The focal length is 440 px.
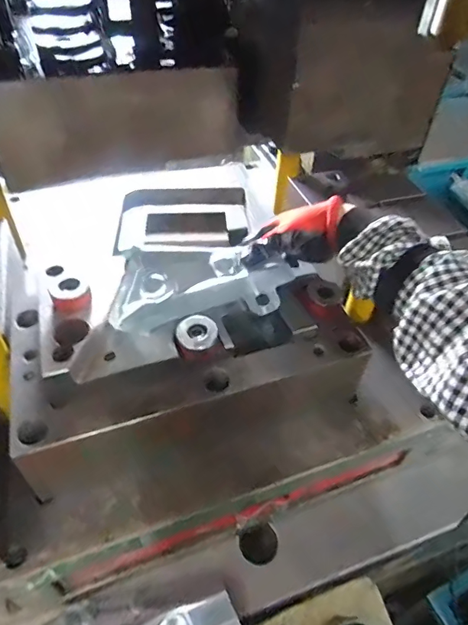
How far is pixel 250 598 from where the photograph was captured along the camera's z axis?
55.5cm

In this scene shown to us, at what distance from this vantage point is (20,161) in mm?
529

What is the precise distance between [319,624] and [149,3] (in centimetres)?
65.0

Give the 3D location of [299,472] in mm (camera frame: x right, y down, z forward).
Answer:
(77, 185, 527)

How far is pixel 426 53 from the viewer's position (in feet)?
1.00

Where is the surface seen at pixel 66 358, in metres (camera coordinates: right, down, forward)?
(-0.158, 0.042, 0.421)

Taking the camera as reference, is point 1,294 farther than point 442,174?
No

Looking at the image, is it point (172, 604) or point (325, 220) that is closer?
point (325, 220)

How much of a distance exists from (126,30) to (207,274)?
0.29 meters

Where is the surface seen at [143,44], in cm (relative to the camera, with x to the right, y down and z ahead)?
(-5.7, -16.9, 26.6)

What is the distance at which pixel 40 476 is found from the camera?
468 millimetres

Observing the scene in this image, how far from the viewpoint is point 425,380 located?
340mm

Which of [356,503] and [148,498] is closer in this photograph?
[148,498]

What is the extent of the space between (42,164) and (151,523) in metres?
0.44

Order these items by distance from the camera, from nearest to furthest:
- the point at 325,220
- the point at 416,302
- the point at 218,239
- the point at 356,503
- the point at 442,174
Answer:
1. the point at 416,302
2. the point at 325,220
3. the point at 356,503
4. the point at 218,239
5. the point at 442,174

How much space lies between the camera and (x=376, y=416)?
54.4 cm

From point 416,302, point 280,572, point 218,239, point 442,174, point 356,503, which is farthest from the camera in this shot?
point 442,174

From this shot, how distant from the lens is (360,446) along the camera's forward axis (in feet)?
1.76

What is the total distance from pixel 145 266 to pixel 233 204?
1.533 ft

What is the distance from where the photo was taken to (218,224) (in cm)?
89.1

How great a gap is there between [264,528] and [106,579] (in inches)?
7.84

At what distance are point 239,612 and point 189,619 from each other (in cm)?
6.7

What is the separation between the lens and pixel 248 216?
90.2 centimetres
